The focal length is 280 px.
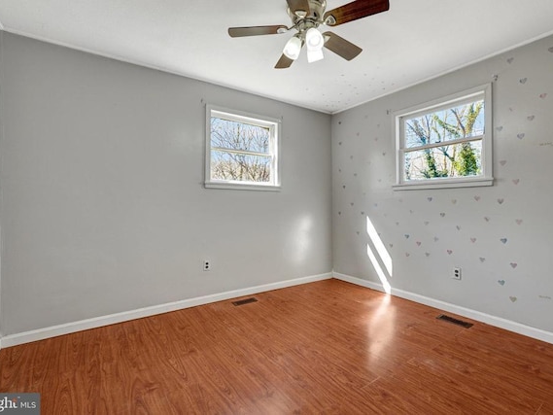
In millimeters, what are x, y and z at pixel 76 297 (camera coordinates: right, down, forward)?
(-1785, 808, 2575)

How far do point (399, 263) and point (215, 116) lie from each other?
288cm

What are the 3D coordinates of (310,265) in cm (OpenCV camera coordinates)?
(51, 86, 417)

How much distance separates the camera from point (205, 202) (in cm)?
326

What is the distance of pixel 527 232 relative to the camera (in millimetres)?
2412

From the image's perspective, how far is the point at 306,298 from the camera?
3.42 metres

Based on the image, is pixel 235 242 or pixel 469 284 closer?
pixel 469 284

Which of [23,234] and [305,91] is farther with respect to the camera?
[305,91]

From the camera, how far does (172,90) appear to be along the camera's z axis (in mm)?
3055

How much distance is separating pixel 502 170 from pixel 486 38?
115 cm

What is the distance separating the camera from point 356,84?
330 cm

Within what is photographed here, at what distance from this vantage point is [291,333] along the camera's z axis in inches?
98.5

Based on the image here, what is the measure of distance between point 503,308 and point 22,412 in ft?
11.8

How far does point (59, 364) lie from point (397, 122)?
3991mm

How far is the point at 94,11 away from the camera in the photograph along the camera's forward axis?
210 centimetres

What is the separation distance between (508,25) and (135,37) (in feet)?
9.94

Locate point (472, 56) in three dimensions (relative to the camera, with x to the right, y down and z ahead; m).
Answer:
(1.88, -1.44, 2.65)

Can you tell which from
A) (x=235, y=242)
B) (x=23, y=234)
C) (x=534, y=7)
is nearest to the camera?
(x=534, y=7)

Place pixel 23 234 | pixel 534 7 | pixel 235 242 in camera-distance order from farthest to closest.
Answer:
pixel 235 242, pixel 23 234, pixel 534 7

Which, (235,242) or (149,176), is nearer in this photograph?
(149,176)

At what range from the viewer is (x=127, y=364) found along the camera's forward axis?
2035mm

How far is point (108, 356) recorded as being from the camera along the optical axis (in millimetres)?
2152

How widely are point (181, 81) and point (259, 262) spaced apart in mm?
2322
